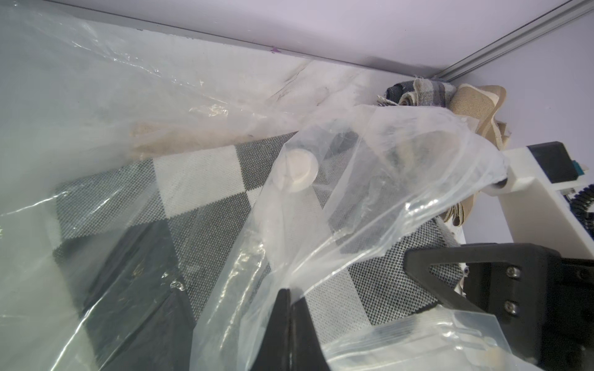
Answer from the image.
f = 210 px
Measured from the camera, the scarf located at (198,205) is 233 mm away.
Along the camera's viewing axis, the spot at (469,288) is 163 mm out.
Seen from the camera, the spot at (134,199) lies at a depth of 205 mm.
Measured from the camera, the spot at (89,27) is 205 mm away.
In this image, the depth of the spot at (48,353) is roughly 167 mm.
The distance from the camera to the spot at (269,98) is 299 mm.
